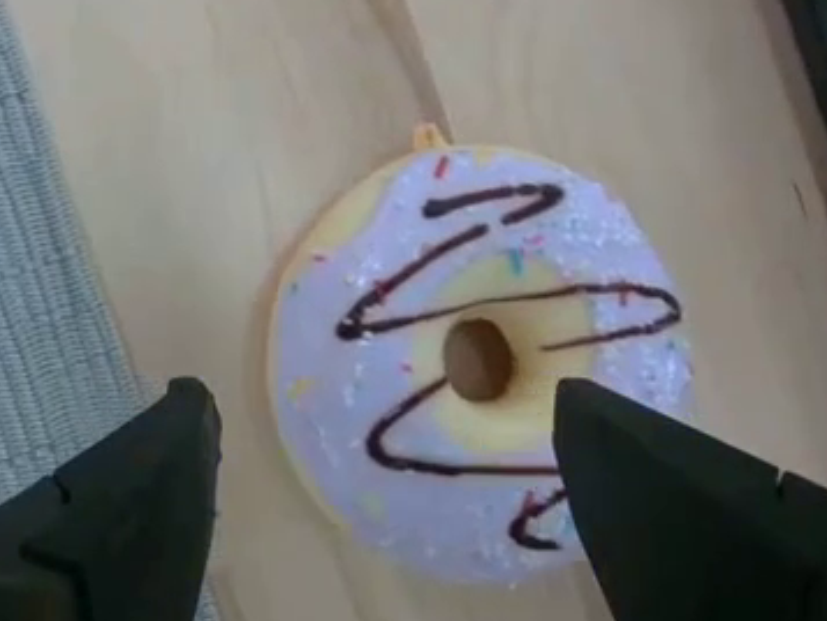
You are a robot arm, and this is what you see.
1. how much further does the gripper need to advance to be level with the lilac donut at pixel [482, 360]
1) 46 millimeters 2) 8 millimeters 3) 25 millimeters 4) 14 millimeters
1)
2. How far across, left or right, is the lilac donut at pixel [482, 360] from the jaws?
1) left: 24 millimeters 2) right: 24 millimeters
2)
